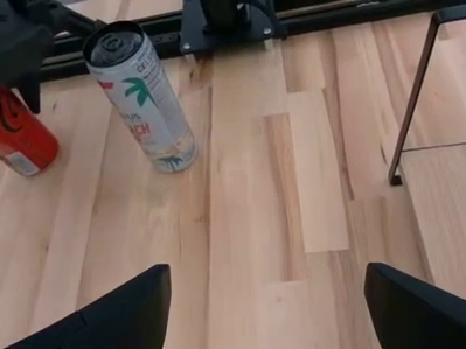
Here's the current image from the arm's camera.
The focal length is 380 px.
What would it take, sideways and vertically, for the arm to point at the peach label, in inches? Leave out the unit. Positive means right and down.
[-3.7, -1.2]
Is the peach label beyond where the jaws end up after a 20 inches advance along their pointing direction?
No
